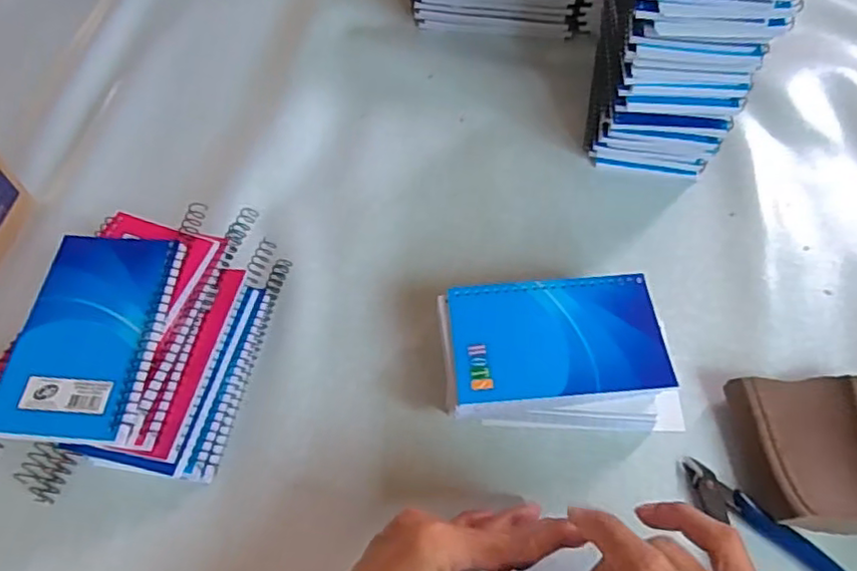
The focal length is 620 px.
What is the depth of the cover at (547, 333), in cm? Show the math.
Opposite edges: (448, 350), (662, 333)
Real size ≈ 13.4 cm
Apparent size = sqrt((662 - 448)^2 + (350 - 333)^2) = 215 px
Depth = focal length * real size / apparent size = 620 * 13.4 / 215 = 38.6 cm
